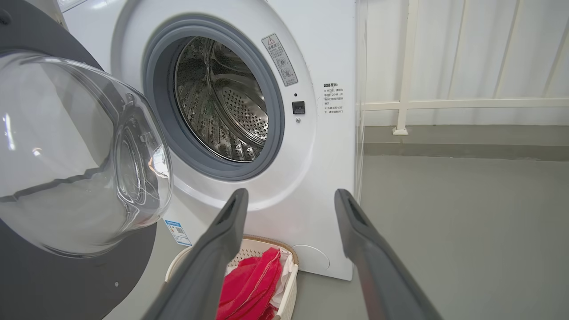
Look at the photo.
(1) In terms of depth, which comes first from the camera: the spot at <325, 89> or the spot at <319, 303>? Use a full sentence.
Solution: Of the spot at <325, 89> and the spot at <319, 303>, the one in front from the camera's view is the spot at <325, 89>.
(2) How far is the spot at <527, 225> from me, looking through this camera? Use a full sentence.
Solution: The spot at <527, 225> lies at roughly 66.5 cm from the camera.
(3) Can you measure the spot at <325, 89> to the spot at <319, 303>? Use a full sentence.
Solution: A straight line from the spot at <325, 89> to the spot at <319, 303> would be 51.5 cm long.
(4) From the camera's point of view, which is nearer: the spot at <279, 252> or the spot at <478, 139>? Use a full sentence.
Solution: Looking at the spot at <279, 252> and the spot at <478, 139>, what sits nearer the lens is the spot at <279, 252>.
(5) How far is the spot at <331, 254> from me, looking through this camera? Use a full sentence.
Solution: From where the picture was taken, the spot at <331, 254> is about 54.5 cm away.
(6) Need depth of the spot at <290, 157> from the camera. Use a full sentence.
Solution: The range from the camera to the spot at <290, 157> is 45.8 cm.
